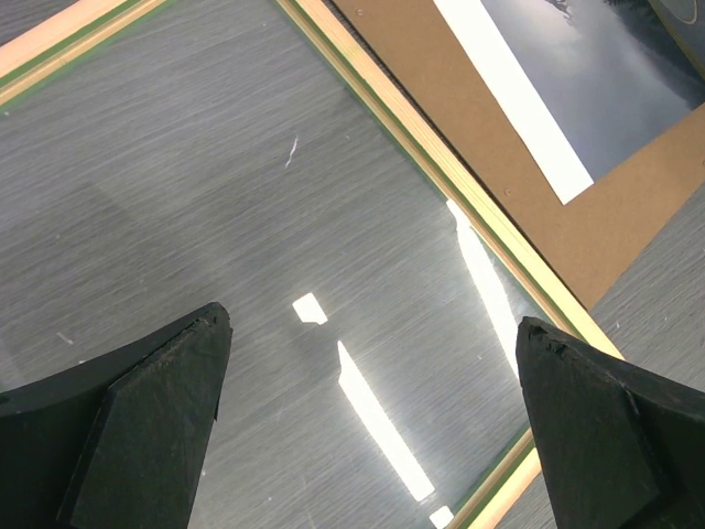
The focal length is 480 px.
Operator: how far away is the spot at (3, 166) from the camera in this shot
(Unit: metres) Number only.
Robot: 0.30
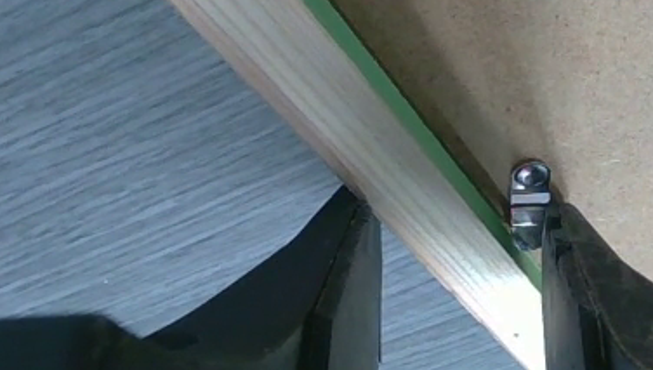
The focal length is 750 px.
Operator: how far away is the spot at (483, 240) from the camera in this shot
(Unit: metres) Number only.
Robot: 0.14
